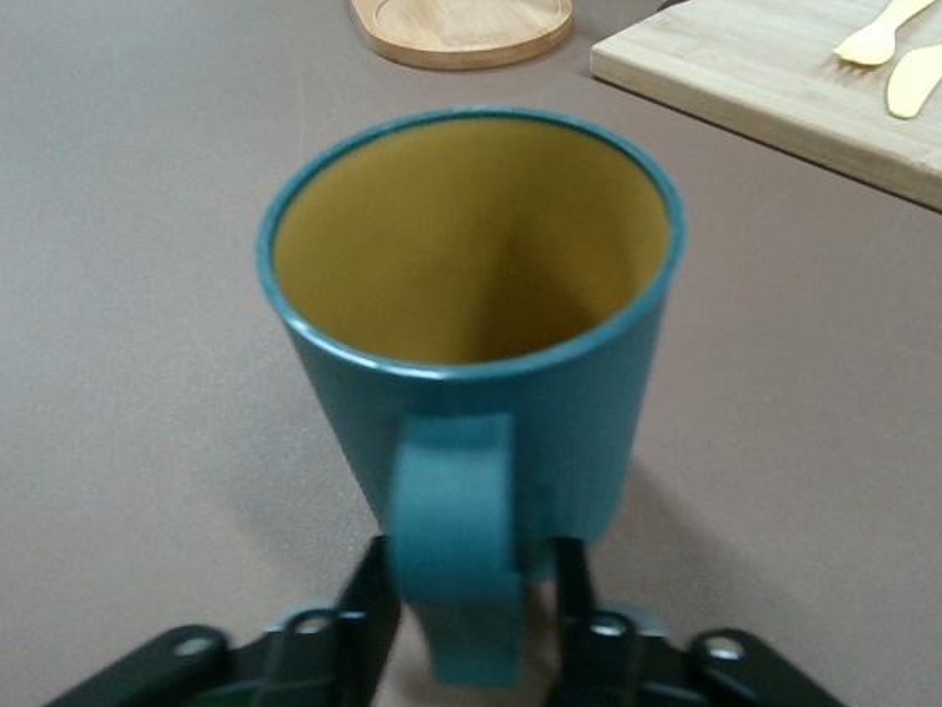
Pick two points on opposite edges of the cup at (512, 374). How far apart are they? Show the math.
True span ~ 6.5 cm
Opposite edges: (342, 449), (661, 309)
Span in pixels = sqrt((661 - 342)**2 + (449 - 309)**2) = 348 px
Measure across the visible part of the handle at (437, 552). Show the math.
True span ~ 1.8 cm
Opposite edges: (390, 555), (513, 548)
Span in pixels = sqrt((513 - 390)**2 + (555 - 548)**2) = 123 px
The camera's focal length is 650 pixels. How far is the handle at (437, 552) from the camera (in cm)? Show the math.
Depth = focal length * true span / span in pixels = 650 * 1.8 / 123 = 9.5 cm
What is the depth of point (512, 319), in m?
0.192
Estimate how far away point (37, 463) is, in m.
0.207
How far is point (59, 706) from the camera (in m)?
0.096
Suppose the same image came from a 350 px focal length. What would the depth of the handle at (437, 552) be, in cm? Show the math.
Depth = focal length * true span / span in pixels = 350 * 1.8 / 123 = 5.1 cm
